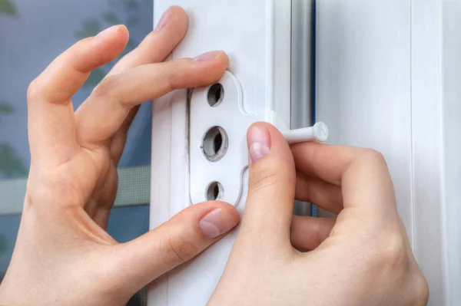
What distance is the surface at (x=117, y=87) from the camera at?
about 335 mm
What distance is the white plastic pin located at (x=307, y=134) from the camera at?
about 280 mm
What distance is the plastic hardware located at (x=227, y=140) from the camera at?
about 303 mm
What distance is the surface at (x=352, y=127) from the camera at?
about 306 mm
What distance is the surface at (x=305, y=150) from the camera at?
about 293 mm
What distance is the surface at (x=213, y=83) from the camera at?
about 314 mm
